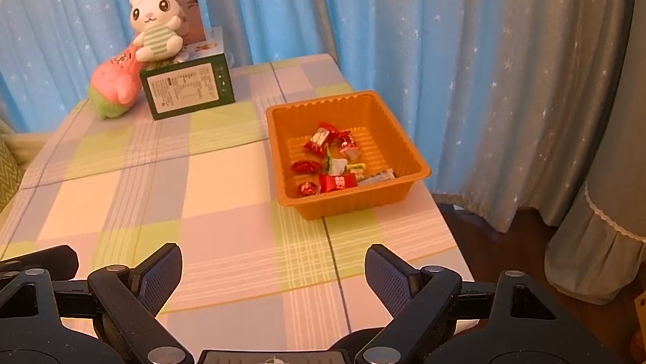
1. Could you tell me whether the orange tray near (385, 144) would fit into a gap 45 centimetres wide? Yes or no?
yes
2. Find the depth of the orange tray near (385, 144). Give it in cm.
Estimated at 61.6 centimetres.
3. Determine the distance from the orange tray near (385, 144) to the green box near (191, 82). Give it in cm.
roughly 45.5 centimetres
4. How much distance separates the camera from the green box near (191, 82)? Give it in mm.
Roughly 817 millimetres.
